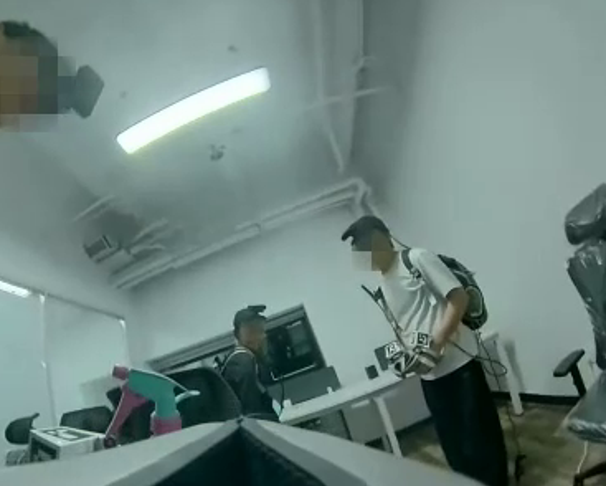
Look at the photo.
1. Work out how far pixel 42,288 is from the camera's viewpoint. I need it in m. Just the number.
1.54
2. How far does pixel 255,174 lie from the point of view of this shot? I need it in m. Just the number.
3.35
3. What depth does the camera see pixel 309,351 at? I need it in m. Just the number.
2.93
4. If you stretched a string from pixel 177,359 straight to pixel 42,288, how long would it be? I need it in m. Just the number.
1.83
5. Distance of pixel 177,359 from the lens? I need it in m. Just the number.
2.64
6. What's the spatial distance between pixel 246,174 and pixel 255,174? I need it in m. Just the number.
0.11
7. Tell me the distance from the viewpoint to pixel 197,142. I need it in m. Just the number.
2.73
